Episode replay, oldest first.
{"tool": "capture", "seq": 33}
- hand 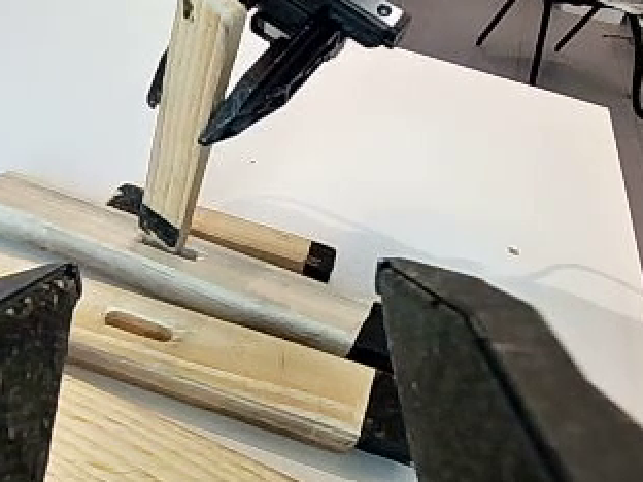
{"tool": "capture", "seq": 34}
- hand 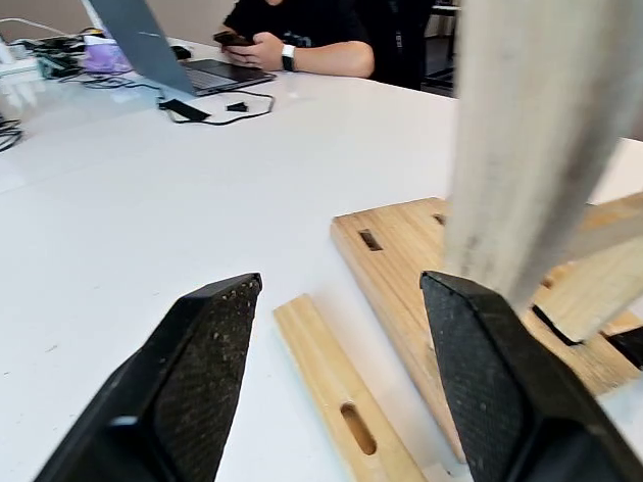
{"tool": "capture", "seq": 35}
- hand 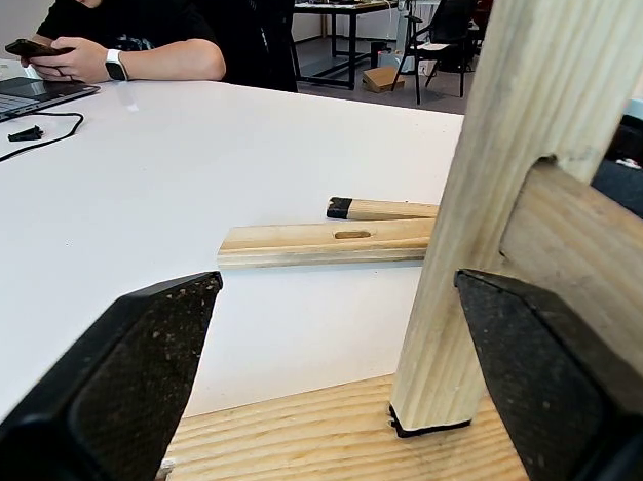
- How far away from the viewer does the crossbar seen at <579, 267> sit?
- 0.072 m or so.
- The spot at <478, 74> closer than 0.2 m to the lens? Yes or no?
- yes
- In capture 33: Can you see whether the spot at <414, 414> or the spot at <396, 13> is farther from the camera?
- The more distant is the spot at <396, 13>.
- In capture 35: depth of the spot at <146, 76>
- It's roughly 0.721 m from the lens.
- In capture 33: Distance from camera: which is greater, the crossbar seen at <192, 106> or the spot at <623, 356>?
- The farther one is the spot at <623, 356>.
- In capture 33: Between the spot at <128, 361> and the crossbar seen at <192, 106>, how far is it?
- Estimated: 0.111 m.
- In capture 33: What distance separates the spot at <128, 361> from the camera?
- Depth: 0.248 m.
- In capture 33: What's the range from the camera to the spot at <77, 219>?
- 0.297 m or so.
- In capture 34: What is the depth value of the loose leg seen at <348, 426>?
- About 0.162 m.
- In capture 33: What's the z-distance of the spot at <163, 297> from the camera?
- Depth: 0.288 m.
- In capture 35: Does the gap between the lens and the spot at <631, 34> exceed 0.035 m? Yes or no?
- yes
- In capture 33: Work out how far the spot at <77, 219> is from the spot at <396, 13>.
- The distance is about 0.176 m.
